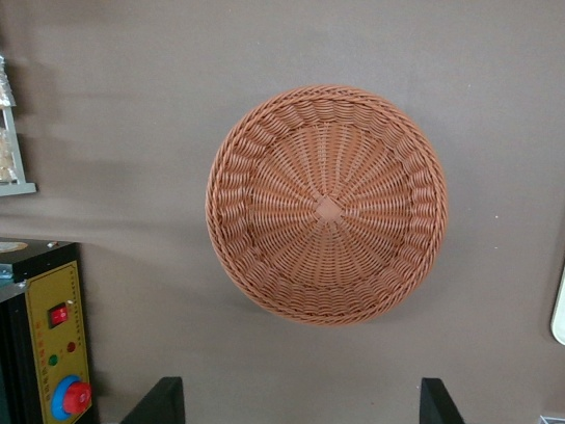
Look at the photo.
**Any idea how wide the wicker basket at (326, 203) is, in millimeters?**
It's about 289 millimeters across.

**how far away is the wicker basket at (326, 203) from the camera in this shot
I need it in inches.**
Looks like 20.8 inches.

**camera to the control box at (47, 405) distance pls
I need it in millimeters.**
I'd estimate 508 millimeters.

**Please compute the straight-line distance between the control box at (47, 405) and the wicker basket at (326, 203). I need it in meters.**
About 0.439 meters.

